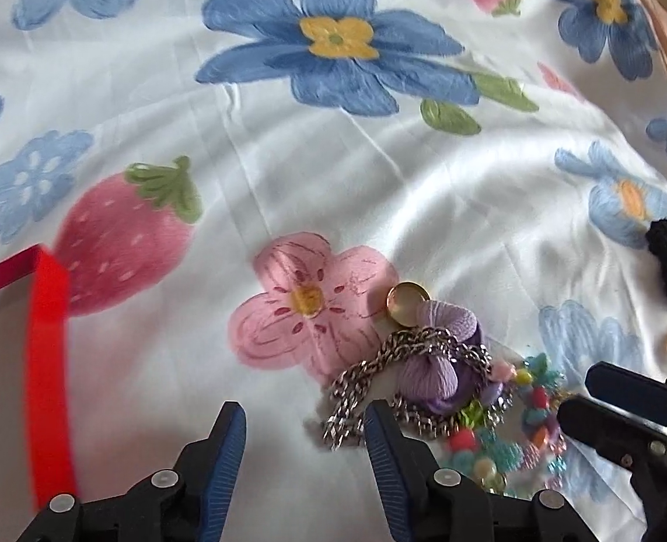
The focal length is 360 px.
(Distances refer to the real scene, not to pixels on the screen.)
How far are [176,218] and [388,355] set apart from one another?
0.138 m

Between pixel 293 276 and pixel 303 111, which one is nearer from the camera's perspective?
pixel 293 276

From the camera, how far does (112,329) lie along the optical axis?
0.491 ft

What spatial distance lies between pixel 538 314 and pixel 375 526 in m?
0.133

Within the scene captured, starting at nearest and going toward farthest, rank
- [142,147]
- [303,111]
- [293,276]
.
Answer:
[293,276], [142,147], [303,111]

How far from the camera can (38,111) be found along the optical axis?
0.234 metres

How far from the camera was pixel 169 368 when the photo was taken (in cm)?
14.0

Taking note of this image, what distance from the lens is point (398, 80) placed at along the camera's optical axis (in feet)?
0.978

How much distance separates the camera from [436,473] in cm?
7.4

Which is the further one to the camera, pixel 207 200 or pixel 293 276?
pixel 207 200

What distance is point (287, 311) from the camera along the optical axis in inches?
6.43

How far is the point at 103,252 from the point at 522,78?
1.514ft

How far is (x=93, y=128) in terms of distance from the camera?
0.236m

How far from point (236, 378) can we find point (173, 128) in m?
0.196

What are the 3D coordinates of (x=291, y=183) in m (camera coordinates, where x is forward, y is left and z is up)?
(0.207, 0.024, 0.052)

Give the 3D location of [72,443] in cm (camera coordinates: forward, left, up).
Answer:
(10.8, 11.0, -6.9)

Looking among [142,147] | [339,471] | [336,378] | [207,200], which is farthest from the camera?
[142,147]

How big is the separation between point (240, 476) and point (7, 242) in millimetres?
246

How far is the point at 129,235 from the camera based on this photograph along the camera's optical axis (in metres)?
0.185

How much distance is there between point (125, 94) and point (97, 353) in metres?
0.245

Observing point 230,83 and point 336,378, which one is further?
point 230,83

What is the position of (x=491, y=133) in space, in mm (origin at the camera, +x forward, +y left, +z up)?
(258, -128, 114)

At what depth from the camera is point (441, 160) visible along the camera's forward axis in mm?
226
